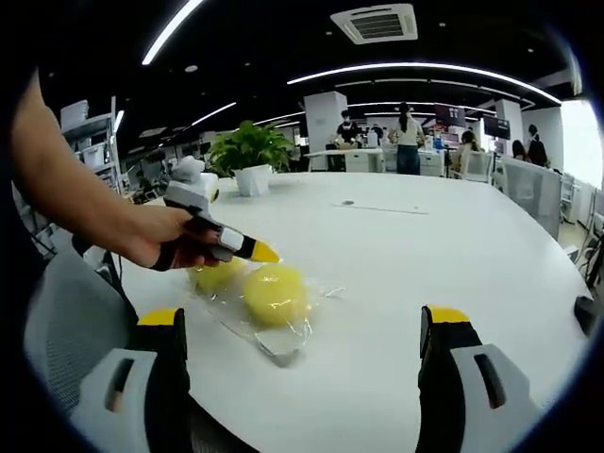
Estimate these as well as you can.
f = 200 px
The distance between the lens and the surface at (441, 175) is 2542 millimeters.
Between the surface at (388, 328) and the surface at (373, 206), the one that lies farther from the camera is the surface at (373, 206).
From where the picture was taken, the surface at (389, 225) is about 438 millimeters away.
